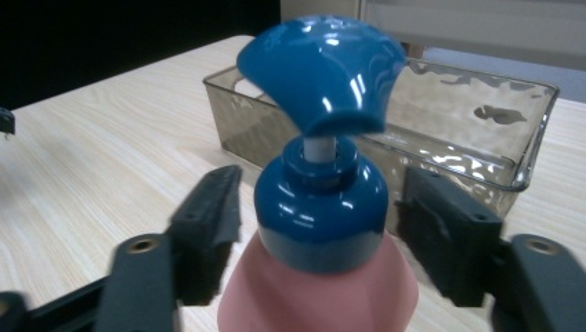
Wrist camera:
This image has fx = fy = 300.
Along the camera's viewing axis, the spot at pixel (x=214, y=310) is nineteen centimetres out.
In terms of distance to the camera, between the box at (x=477, y=118) and the bottle at (x=321, y=208) the larger belongs to the box.
The spot at pixel (x=67, y=199) lies at roughly twenty-eight centimetres from the camera.
Of the spot at pixel (x=379, y=222) and the spot at pixel (x=413, y=130), the one farther from the camera is the spot at pixel (x=413, y=130).
From the lens, the spot at pixel (x=342, y=256) is about seven centimetres away.
The difference in camera distance, the spot at pixel (x=162, y=132) minus the spot at pixel (x=524, y=179), is twenty-one centimetres.
